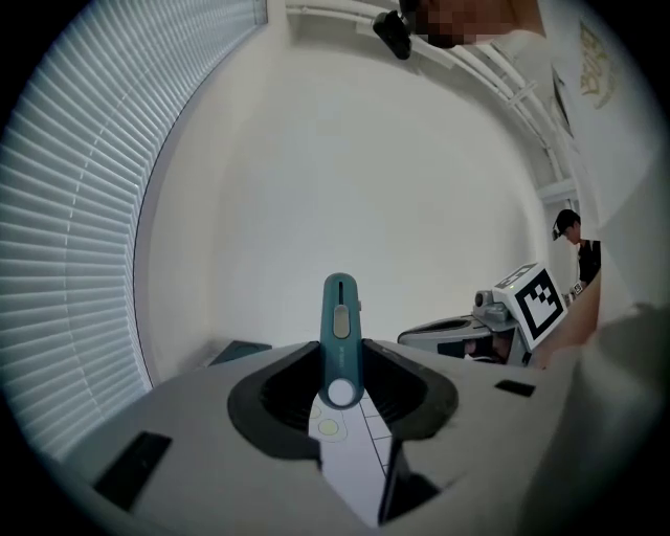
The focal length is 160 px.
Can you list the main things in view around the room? Window blinds, white wall, overhead pipes, people, marker cube, gripper, handheld tool
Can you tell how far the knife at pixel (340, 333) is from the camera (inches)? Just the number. 4.2
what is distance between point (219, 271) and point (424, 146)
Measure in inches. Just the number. 43.0
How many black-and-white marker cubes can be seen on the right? There is one marker cube on the right.
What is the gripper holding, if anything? A teal tool with a slider
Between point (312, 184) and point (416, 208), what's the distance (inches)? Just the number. 17.2
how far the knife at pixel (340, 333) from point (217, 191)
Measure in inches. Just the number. 26.0
